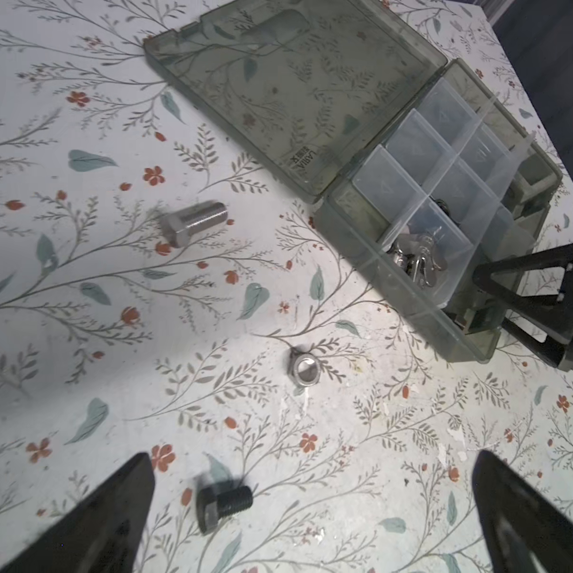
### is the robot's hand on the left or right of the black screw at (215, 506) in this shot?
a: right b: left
a

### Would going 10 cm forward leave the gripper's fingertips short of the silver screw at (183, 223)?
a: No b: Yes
b

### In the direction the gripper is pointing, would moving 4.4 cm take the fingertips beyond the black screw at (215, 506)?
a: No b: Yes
a

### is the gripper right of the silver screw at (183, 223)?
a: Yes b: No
a

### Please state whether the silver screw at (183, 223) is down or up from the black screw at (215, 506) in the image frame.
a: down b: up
b

